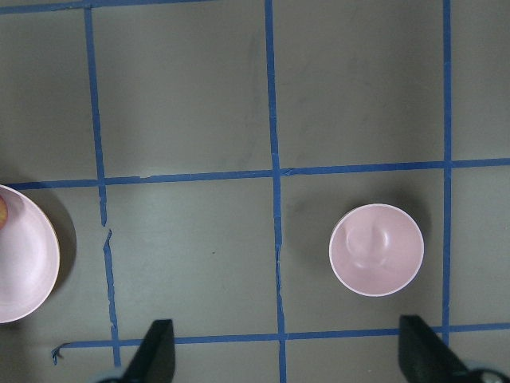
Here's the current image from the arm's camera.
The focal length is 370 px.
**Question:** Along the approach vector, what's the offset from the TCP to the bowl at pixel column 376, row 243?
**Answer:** 363 millimeters.

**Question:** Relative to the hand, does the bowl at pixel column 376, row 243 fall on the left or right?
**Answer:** Right.

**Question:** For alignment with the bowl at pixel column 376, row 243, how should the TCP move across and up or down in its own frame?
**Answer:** Right: 155 millimeters, down: 52 millimeters.

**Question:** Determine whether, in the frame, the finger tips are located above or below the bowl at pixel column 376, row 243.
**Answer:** Below.

